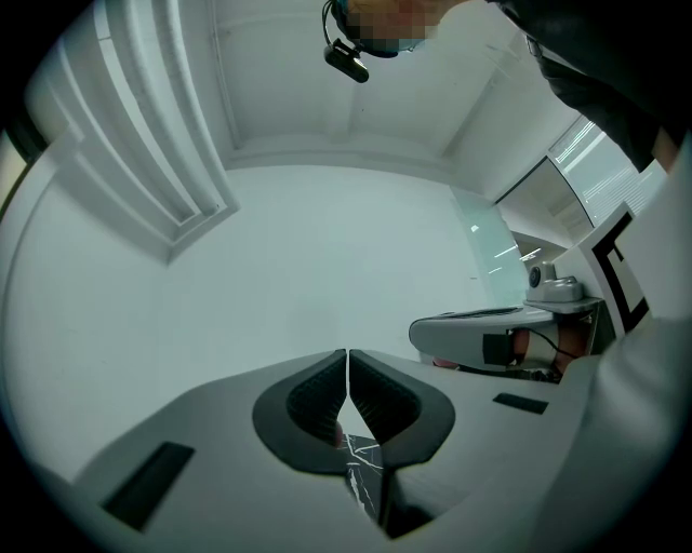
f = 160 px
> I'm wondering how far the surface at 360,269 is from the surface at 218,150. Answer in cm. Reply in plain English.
My estimate is 183.2 cm.
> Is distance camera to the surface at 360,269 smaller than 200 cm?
yes
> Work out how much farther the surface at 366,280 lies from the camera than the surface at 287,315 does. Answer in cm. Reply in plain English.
Around 15.1 cm, I think.
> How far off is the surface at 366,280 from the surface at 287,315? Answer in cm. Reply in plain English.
Close to 50.5 cm.
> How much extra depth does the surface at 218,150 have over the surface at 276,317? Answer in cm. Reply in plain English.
29.5 cm.
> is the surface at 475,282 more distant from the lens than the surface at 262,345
yes
